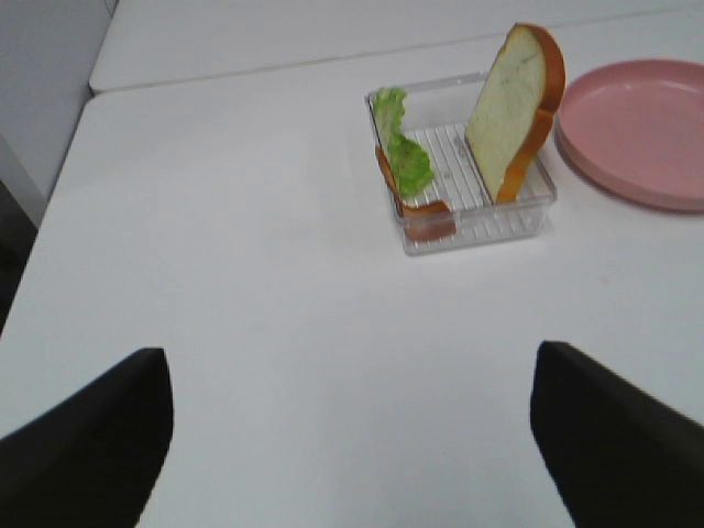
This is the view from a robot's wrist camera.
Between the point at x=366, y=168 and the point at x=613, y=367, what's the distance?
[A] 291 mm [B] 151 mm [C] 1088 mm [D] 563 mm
[A] 291 mm
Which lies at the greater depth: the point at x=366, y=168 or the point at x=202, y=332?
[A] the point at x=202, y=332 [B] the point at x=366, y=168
[B] the point at x=366, y=168
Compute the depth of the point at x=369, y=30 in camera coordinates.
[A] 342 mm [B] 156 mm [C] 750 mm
[C] 750 mm
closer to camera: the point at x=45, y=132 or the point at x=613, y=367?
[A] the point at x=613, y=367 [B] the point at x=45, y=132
[A] the point at x=613, y=367
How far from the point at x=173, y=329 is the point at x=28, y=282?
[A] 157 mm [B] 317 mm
[A] 157 mm
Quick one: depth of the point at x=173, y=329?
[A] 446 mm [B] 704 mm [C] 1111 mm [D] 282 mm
[A] 446 mm
